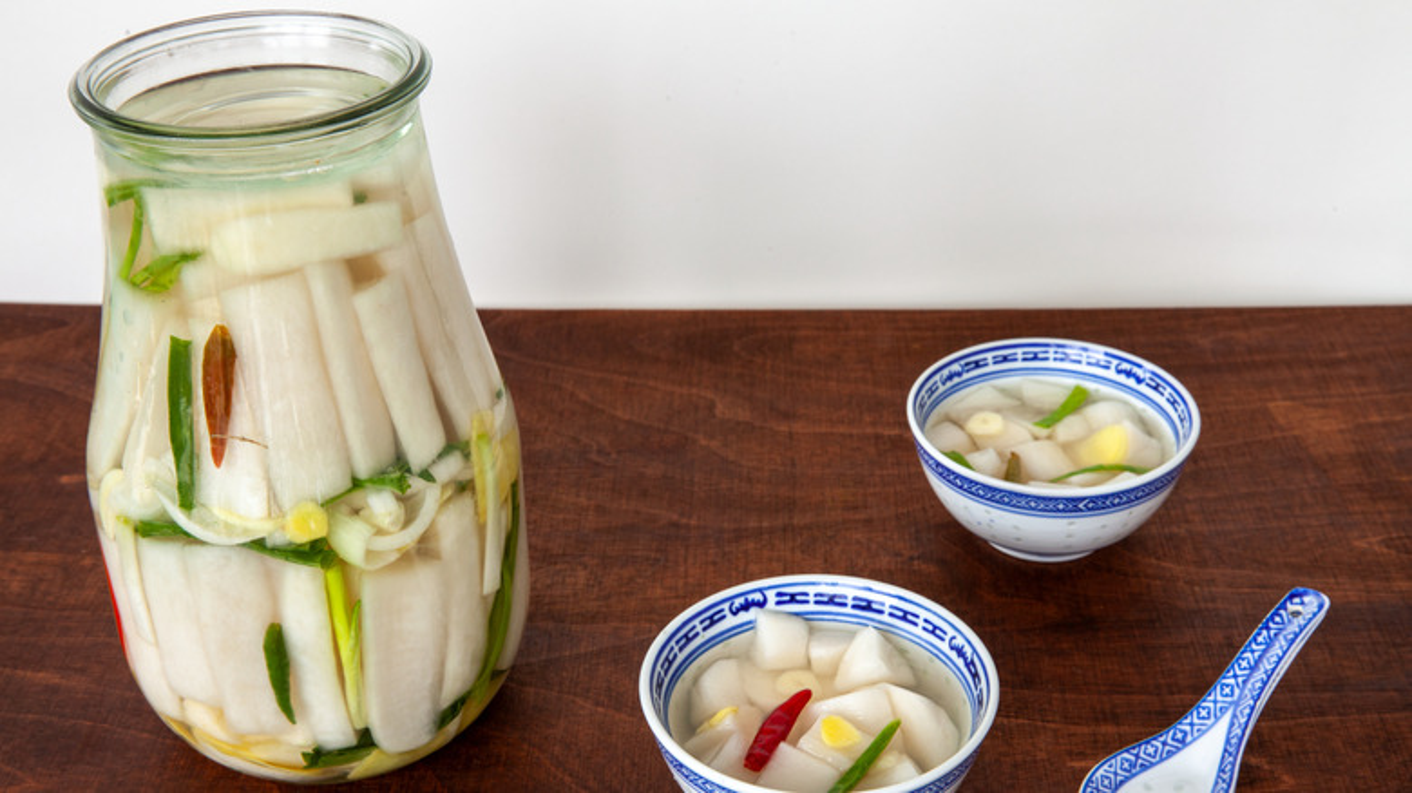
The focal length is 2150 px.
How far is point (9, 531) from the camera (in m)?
0.85
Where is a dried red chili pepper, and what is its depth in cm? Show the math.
Location: (218, 388)
Edges: (218, 468), (219, 324)
Span in pixels = √((219 − 218)² + (468 − 324)²) = 144 px
Real span ≈ 4.3 cm
Distance = focal length × real span ÷ span in pixels = 2150 × 4.3 ÷ 144 = 64.2 cm
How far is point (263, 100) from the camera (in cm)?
69.0
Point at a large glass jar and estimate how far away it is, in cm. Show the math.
Location: (294, 404)
Edges: (239, 19), (348, 773)
Span in pixels = √((348 − 239)² + (773 − 19)²) = 762 px
Real span ≈ 23.9 cm
Distance = focal length × real span ÷ span in pixels = 2150 × 23.9 ÷ 762 = 67.4 cm
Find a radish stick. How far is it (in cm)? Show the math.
Location: (288, 388)
Edges: (259, 281), (317, 500)
Span in pixels = √((317 − 259)² + (500 − 281)²) = 227 px
Real span ≈ 6.9 cm
Distance = focal length × real span ÷ span in pixels = 2150 × 6.9 ÷ 227 = 65.4 cm
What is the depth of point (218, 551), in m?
0.67
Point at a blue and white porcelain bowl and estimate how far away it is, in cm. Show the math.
Location: (1052, 506)
Edges: (918, 448), (1190, 451)
Span in pixels = √((1190 − 918)² + (451 − 448)²) = 272 px
Real span ≈ 10.2 cm
Distance = focal length × real span ÷ span in pixels = 2150 × 10.2 ÷ 272 = 80.6 cm
